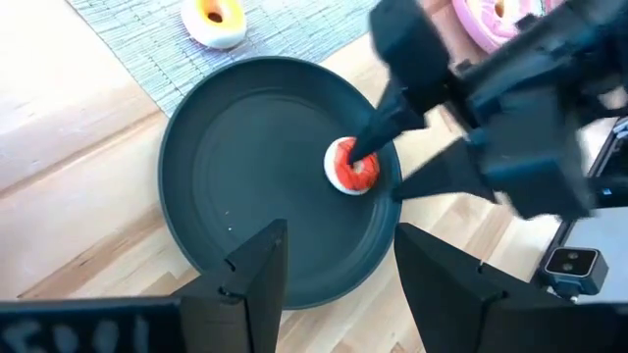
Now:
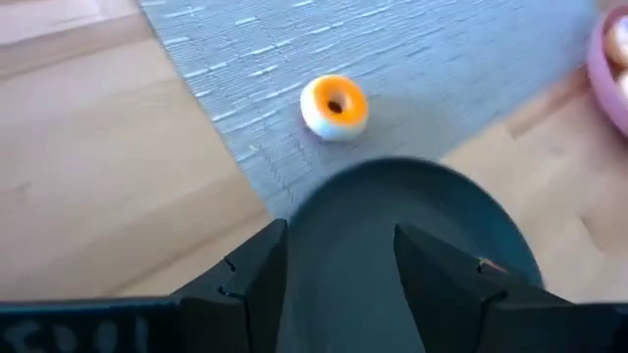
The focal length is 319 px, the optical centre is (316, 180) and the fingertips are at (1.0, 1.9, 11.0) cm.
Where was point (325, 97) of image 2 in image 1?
[205, 8]
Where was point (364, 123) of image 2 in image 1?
[244, 30]
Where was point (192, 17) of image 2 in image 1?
out of view
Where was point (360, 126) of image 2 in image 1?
[240, 33]
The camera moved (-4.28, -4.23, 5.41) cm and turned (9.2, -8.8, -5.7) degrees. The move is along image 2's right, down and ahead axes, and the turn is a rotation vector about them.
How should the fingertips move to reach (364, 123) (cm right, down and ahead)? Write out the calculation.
In image 1: (244, 30)
Lens distortion: small
With the camera's turn undone = (244, 30) rotated by (-9.2, 8.8, 5.7) degrees = (308, 87)
Shift in x = 308 - 364 = -56 px
Pixels from centre = 308 - 316 = -8 px
Depth = (focal length * move right - pixels from centre * move ahead) / shift = (319 * (-4.28) - (-8) * 5.41) / (-56) = (-1365.32 - (-43.28)) / (-56) = -1322.04 / (-56) = 23.6 cm
Right of the camera = (x - centre x) * depth / focal length = (364 - 316) * 23.6 / 319 = 3.6 cm
Down from the camera = (y - centre y) * depth / focal length = (123 - 180) * 23.6 / 319 = -4.2 cm
From the fingertips = (right, down, depth) - fingertips = (3.6, -4.2, 23.6) - (1.0, 1.9, 11.0) = (2.6, -6.1, 12.6) cm
Would the fingertips close on that exact spot? no
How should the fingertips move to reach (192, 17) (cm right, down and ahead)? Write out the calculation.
In image 1: out of view, so can't triangulate
Estimated depth: about 22.7 cm
Right of the camera: about -8.9 cm
Down from the camera: about -11.8 cm
From the fingertips = (right, down, depth) - fingertips = (-8.9, -11.8, 22.7) - (1.0, 1.9, 11.0) = (-9.9, -13.7, 11.7) cm
Would the fingertips close on that exact spot? no
